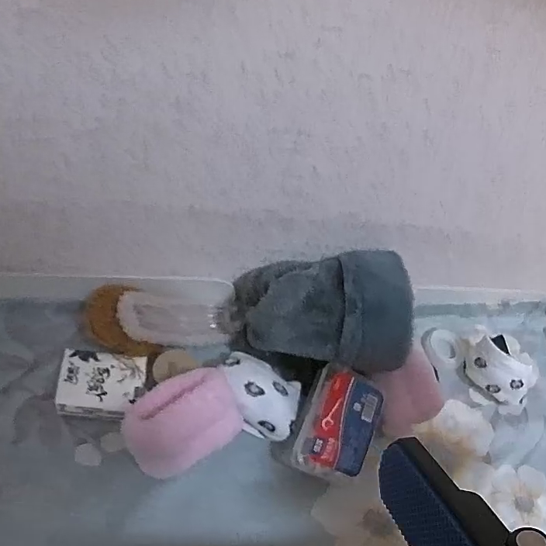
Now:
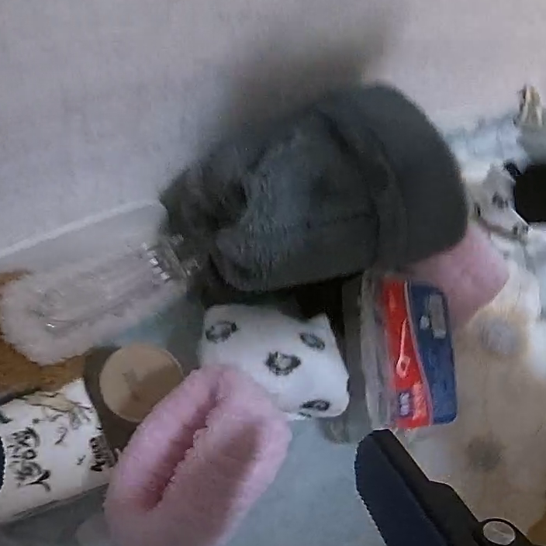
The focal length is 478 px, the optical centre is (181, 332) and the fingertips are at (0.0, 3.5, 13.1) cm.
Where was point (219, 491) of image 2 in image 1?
[180, 438]
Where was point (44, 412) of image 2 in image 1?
[119, 364]
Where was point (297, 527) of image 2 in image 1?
[229, 495]
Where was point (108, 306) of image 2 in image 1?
[179, 329]
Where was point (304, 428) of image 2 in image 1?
[260, 442]
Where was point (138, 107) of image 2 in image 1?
[230, 228]
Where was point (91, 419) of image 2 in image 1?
[141, 378]
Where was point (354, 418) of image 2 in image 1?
[288, 446]
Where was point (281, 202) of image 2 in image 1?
[283, 300]
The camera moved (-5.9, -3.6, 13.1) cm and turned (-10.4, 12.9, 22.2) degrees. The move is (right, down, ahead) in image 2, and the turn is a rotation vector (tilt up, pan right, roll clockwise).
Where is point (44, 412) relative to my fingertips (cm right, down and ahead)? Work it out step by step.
Match in image 1: (119, 364)
Lens distortion: small
Without the rotation = (119, 364) rotated by (10.4, -12.9, -22.2) degrees = (8, 322)
Parallax in y = 322 - 412 = -90 px
Pixels from centre = 322 - 332 = -10 px
Depth = (focal length * move down - pixels from centre * move ahead) / parallax = (478 * (-3.6) - (-10) * 13.1) / (-90) = (-1720.8 - (-131)) / (-90) = -1589.8 / (-90) = 17.7 cm
Right of the camera: about -5.3 cm
Down from the camera: about 3.1 cm
From the fingertips = (right, down, depth) - fingertips = (-5.3, 3.1, 17.7) - (0.0, 3.5, 13.1) = (-5.3, -0.4, 4.6) cm
Between the fingers? no
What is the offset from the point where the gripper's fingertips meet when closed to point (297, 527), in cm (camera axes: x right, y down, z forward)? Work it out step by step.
Match in image 1: (229, 495)
Lens distortion: noticeable, but triangulation still works here
Without the rotation = (229, 495) rotated by (10.4, -12.9, -22.2) degrees = (163, 395)
Parallax in x = 163 - 297 = -134 px
Pixels from centre = 163 - 181 = -18 px
Depth = (focal length * move right - pixels from centre * move ahead) / parallax = (478 * (-5.9) - (-18) * 13.1) / (-134) = (-2820.2 - (-235.8)) / (-134) = -2584.4 / (-134) = 19.3 cm
Right of the camera: about 5.1 cm
Down from the camera: about 8.6 cm
From the fingertips = (right, down, depth) - fingertips = (5.1, 8.6, 19.3) - (0.0, 3.5, 13.1) = (5.1, 5.1, 6.2) cm
Between the fingers? no
